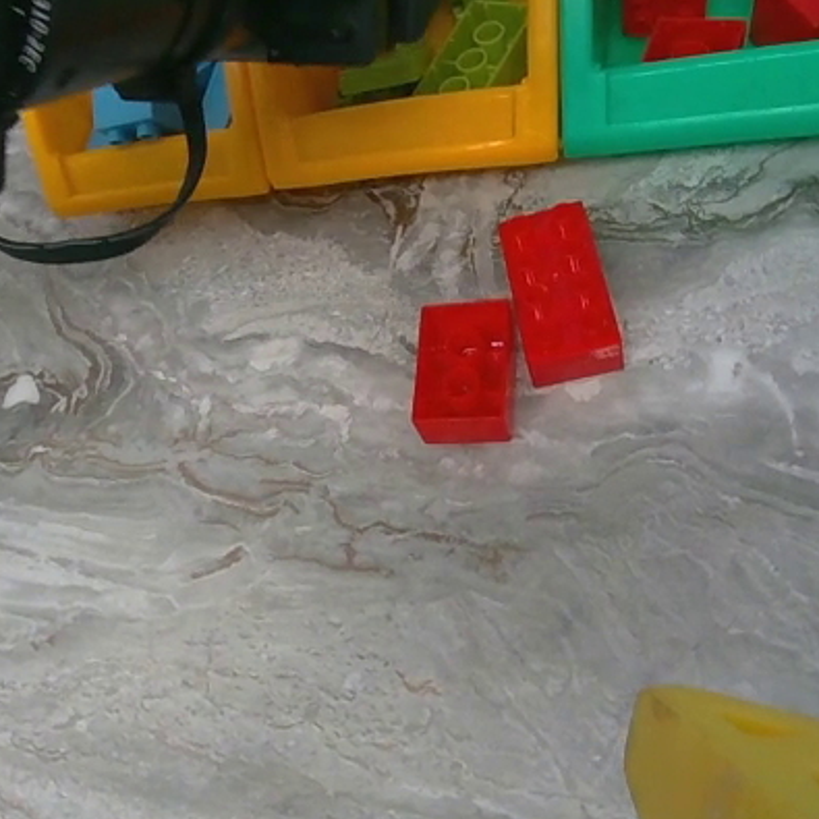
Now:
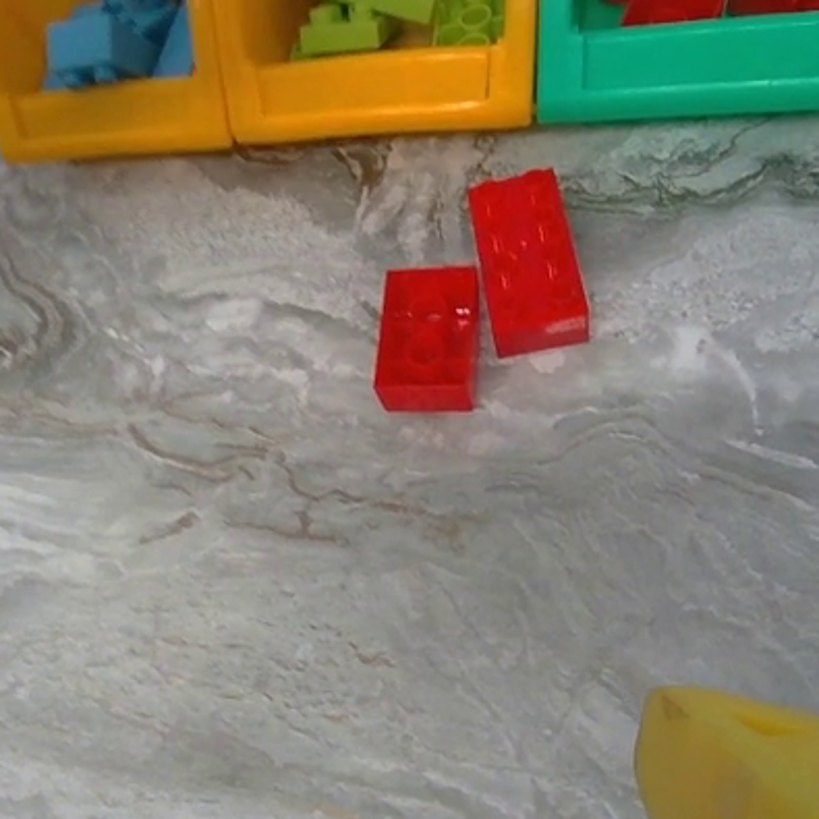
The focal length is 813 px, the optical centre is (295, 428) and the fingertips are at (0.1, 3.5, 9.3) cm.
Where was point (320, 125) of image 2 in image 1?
[354, 169]
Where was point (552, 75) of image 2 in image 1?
[576, 111]
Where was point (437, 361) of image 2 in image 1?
[474, 393]
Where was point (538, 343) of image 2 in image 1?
[573, 372]
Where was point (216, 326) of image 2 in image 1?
[259, 366]
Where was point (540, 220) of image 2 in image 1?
[570, 252]
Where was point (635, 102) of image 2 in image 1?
[661, 133]
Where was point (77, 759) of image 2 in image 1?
[136, 790]
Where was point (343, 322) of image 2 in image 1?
[381, 358]
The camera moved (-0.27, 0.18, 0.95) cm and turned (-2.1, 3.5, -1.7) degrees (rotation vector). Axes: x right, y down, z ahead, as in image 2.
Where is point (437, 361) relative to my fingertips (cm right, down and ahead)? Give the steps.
Match in image 1: (474, 393)
Lens distortion: small, but the shift is too small to rely on once the turn is undone
Depth: about 27.0 cm
Right of the camera = (x - centre x) * depth / focal length = (437 - 295) * 27.0 / 813 = 4.7 cm
Down from the camera = (y - centre y) * depth / focal length = (361 - 428) * 27.0 / 813 = -2.2 cm
Offset = (right, down, depth) - fingertips = (4.7, -2.2, 27.0) - (0.1, 3.5, 9.3) = (4.6, -5.7, 17.7) cm
Between the fingers? no
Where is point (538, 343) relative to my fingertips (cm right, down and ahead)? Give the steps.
Match in image 1: (573, 372)
Lens distortion: small, but the shift is too small to rely on once the turn is undone
Depth: about 27.8 cm
Right of the camera = (x - centre x) * depth / focal length = (538 - 295) * 27.8 / 813 = 8.3 cm
Down from the camera = (y - centre y) * depth / focal length = (343 - 428) * 27.8 / 813 = -2.9 cm
Offset = (right, down, depth) - fingertips = (8.3, -2.9, 27.8) - (0.1, 3.5, 9.3) = (8.2, -6.4, 18.5) cm
Between the fingers? no
